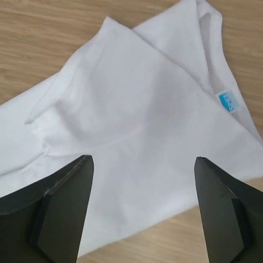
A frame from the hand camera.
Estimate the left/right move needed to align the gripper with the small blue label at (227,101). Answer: right by 3.4 inches
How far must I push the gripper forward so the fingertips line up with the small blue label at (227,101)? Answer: about 4.6 inches
